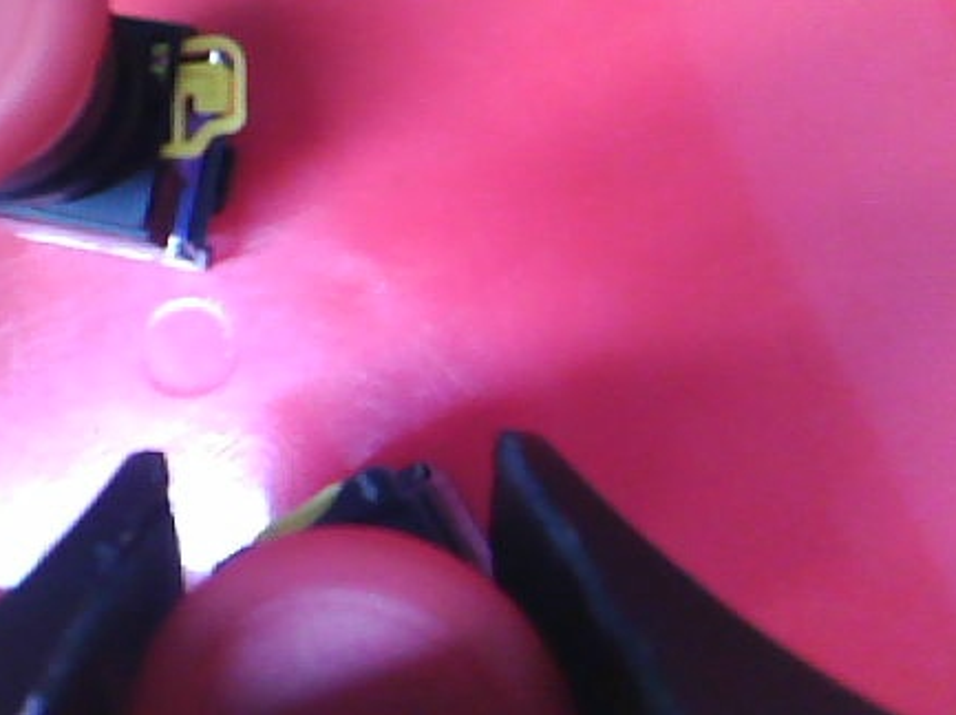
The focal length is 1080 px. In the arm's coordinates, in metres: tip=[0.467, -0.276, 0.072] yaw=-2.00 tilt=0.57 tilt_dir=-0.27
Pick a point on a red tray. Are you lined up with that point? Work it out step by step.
Red tray: pixel (683, 60)
Spot straight below the gripper: (352, 531)
Gap right in the picture ≈ 0.048 m
Gap up in the picture ≈ 0.066 m
Picture right, in the arm's axes = (cos(yaw), sin(yaw)) = (cos(-2.00), sin(-2.00)) = (-0.416, -0.909)
Picture up, in the arm's axes = (-sin(yaw), cos(yaw)) = (0.909, -0.416)
Move = gap right × picture right + gap up × picture up = 0.048 × (-0.416, -0.909) + 0.066 × (0.909, -0.416) = (0.040, -0.071) m
New position = tip + move = (0.467, -0.276) + (0.040, -0.071) = (0.507, -0.347) m
Length of the move = √(0.040² + (-0.071)²) = 0.081 m
Lined up (within 0.02 m)? 0.081 ≥ 0.02, so no
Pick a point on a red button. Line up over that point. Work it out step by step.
Red button: pixel (354, 656)
Spot straight below the gripper: (352, 531)
Gap right in the picture ≈ 0.003 m
Gap up in the picture ≈ -0.007 m
Picture right, in the arm's axes = (cos(yaw), sin(yaw)) = (cos(-2.00), sin(-2.00)) = (-0.416, -0.909)
Picture up, in the arm's axes = (-sin(yaw), cos(yaw)) = (0.909, -0.416)
Move = gap right × picture right + gap up × picture up = 0.003 × (-0.416, -0.909) + (-0.007) × (0.909, -0.416) = (-0.008, 0.000) m
New position = tip + move = (0.467, -0.276) + (-0.008, 0.000) = (0.459, -0.276) m
Length of the move = √((-0.008)² + 0.000²) = 0.008 m
Lined up before the move (within 0.02 m)? 0.008 < 0.02, so yes
